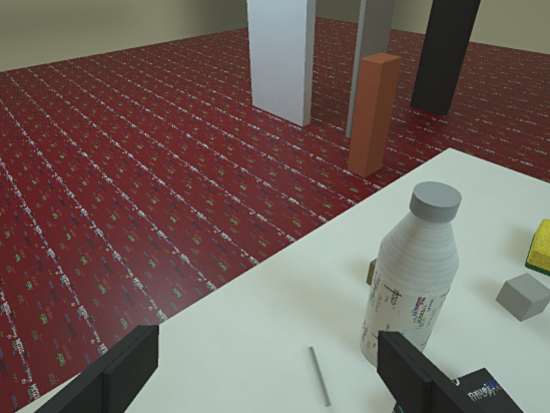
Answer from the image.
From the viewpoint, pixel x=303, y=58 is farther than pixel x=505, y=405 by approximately 6.3 ft.
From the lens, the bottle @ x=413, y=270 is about 0.8 ft away.
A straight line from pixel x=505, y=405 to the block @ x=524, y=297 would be 0.4 ft long.
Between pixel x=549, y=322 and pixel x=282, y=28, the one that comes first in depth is pixel x=549, y=322.
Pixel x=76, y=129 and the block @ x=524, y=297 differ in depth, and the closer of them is the block @ x=524, y=297.
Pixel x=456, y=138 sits 7.4 ft from the camera.
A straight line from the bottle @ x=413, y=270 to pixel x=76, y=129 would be 8.8 ft long.
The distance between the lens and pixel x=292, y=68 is 7.5 ft.
